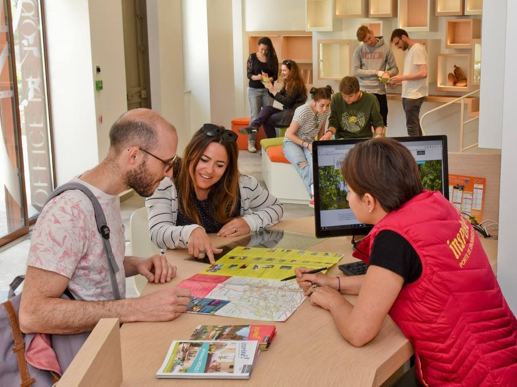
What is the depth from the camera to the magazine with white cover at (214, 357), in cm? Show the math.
Edge pixels: (164, 359), (255, 360)
Real span parallel to the image plane ≈ 22.7 cm
Span in pixels = √((255 - 164)² + (360 - 359)²) = 91 px
Focal length ≈ 650 px
Depth = focal length · real span / span in pixels = 650 · 22.7 / 91 = 162.1 cm
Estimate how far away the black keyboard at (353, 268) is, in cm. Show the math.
Edge pixels: (339, 270), (367, 265)
Real span parallel to the image plane ≈ 9.9 cm
Span in pixels = √((367 - 339)² + (270 - 265)²) = 28 px
Depth = focal length · real span / span in pixels = 650 · 9.9 / 28 = 229.8 cm
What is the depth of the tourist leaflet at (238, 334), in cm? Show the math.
Edge pixels: (192, 333), (274, 338)
Real span parallel to the image plane ≈ 22.5 cm
Span in pixels = √((274 - 192)² + (338 - 333)²) = 82 px
Depth = focal length · real span / span in pixels = 650 · 22.5 / 82 = 178.4 cm
